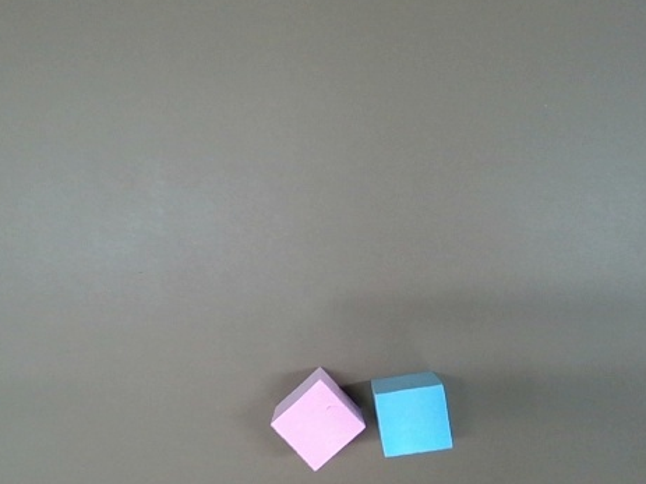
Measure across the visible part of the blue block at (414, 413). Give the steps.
Real span ≈ 6.0 cm
Edge pixels: (379, 419), (446, 408)
Span in pixels = √((446 − 379)² + (419 − 408)²) = 68 px
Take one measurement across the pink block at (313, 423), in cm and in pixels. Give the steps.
Real span ≈ 6.7 cm
Edge pixels: (290, 444), (345, 394)
Span in pixels = √((345 − 290)² + (444 − 394)²) = 74 px
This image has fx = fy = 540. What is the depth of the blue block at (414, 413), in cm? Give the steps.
Depth = focal length × real span ÷ span in pixels = 540 × 6.0 ÷ 68 = 47.6 cm
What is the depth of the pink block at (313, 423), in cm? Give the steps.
Depth = focal length × real span ÷ span in pixels = 540 × 6.7 ÷ 74 = 48.9 cm
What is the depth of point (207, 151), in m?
0.526
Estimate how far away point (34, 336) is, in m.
0.559
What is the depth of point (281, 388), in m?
0.548
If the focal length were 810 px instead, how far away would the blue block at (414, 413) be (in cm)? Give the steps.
Depth = focal length × real span ÷ span in pixels = 810 × 6.0 ÷ 68 = 71.5 cm
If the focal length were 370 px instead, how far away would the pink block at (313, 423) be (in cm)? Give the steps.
Depth = focal length × real span ÷ span in pixels = 370 × 6.7 ÷ 74 = 33.5 cm
